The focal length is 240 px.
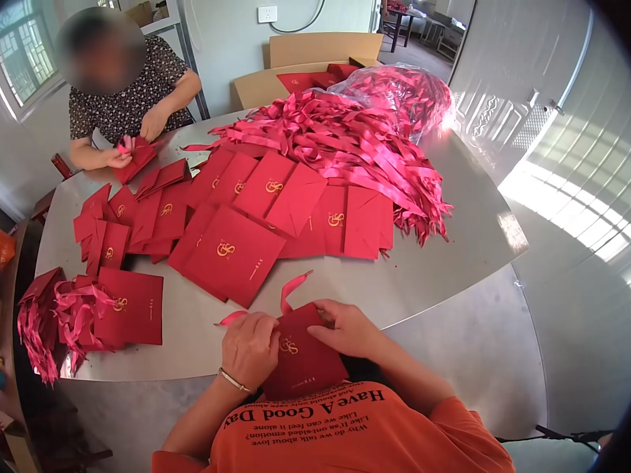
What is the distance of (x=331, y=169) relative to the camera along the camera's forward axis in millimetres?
485

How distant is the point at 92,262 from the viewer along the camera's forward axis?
378mm

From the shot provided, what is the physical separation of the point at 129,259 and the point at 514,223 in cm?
100.9

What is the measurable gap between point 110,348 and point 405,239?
0.655m

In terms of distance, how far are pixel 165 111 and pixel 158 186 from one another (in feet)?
1.073

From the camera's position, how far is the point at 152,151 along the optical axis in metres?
0.542

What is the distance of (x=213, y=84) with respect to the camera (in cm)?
102.1

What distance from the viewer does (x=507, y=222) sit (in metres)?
0.534

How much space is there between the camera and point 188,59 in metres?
0.829

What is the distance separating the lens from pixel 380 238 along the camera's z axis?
455 mm

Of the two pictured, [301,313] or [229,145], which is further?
[229,145]

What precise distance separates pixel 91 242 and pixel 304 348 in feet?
1.776

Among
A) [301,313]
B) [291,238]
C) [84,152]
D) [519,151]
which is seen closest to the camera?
[301,313]

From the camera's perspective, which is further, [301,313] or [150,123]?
[150,123]

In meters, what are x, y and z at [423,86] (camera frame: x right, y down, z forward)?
(0.339, -0.454, 0.581)

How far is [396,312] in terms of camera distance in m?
0.471

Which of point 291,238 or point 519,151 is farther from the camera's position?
point 519,151

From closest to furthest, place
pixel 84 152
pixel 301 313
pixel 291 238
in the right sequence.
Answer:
pixel 301 313 < pixel 291 238 < pixel 84 152

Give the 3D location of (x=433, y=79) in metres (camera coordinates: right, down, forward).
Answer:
(0.401, -0.514, 0.604)

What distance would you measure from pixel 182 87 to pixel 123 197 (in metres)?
0.458

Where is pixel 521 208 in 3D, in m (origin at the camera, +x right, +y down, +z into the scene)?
(1.392, -0.189, 1.176)

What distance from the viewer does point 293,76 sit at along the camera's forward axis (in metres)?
0.909

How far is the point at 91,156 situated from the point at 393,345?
942 millimetres
